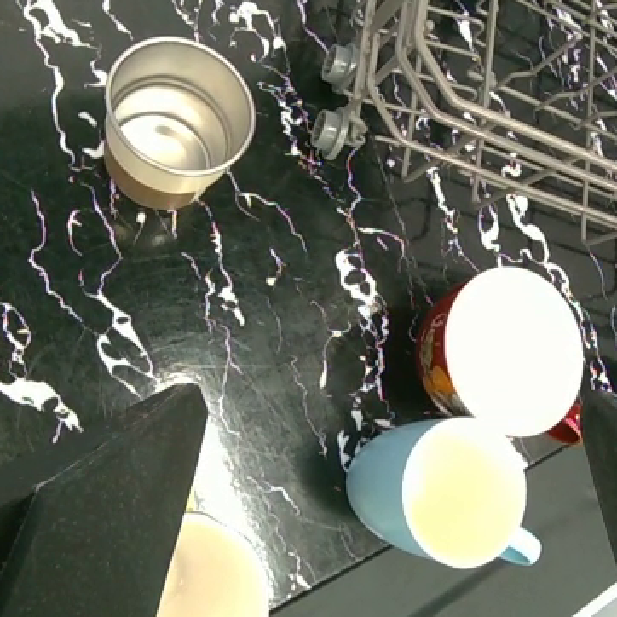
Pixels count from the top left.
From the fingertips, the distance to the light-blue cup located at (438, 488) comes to 256 mm.
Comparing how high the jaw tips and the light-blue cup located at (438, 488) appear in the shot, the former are higher.
